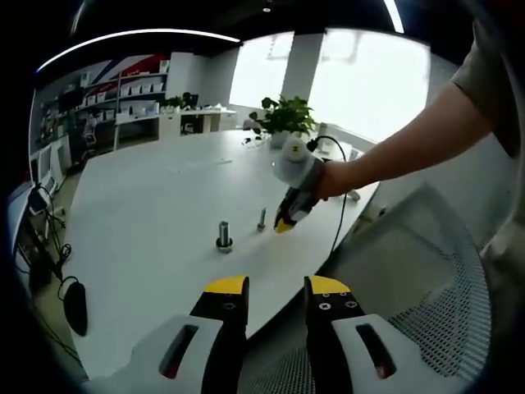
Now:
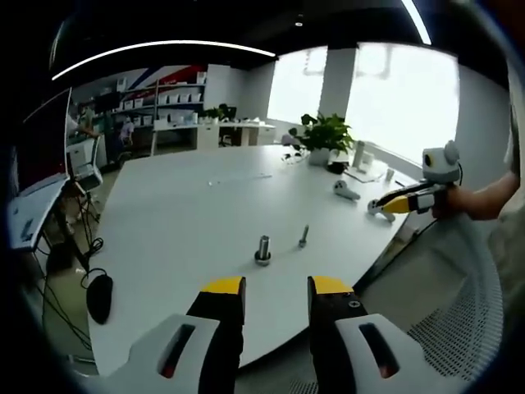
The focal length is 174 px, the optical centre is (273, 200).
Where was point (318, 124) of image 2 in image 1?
[279, 107]
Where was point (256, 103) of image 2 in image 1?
[218, 90]
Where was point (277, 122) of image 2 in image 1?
[239, 107]
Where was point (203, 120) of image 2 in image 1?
[164, 109]
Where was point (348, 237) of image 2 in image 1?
[310, 218]
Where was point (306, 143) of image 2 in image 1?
[267, 126]
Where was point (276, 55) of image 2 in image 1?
[240, 41]
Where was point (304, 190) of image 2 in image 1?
[265, 174]
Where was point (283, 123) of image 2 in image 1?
[244, 108]
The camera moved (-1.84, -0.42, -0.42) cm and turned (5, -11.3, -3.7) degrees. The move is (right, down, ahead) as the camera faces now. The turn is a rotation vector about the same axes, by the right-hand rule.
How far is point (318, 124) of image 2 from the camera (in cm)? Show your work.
Same point in image 1: (279, 107)
Lens distortion: too large to triangulate
Depth: about 101.8 cm
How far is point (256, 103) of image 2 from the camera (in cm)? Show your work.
Same point in image 1: (218, 90)
Lens distortion: too large to triangulate
Depth: about 445.4 cm
